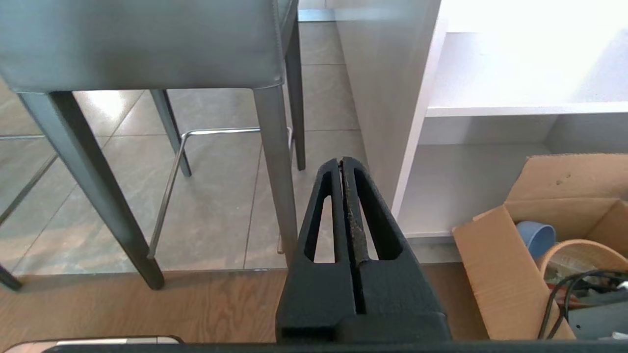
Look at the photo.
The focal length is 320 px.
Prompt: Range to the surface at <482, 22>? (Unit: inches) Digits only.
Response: 28.6

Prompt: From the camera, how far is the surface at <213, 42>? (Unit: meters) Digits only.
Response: 0.389

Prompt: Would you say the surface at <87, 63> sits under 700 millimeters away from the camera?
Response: Yes.

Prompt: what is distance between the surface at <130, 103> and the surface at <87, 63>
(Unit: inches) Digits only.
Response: 48.9

